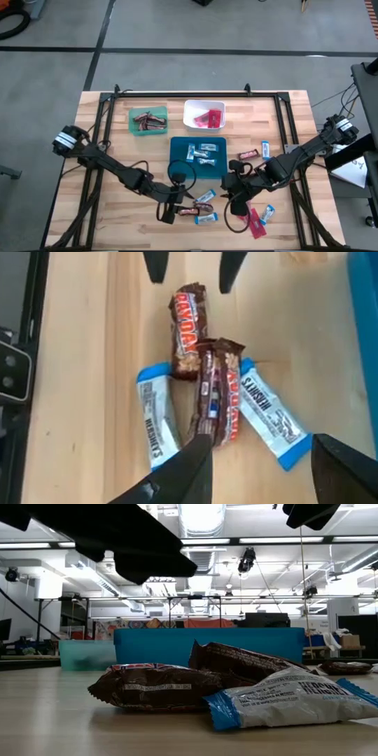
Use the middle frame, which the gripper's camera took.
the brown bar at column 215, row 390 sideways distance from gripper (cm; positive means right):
-2.8
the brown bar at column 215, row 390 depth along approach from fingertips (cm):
14.3
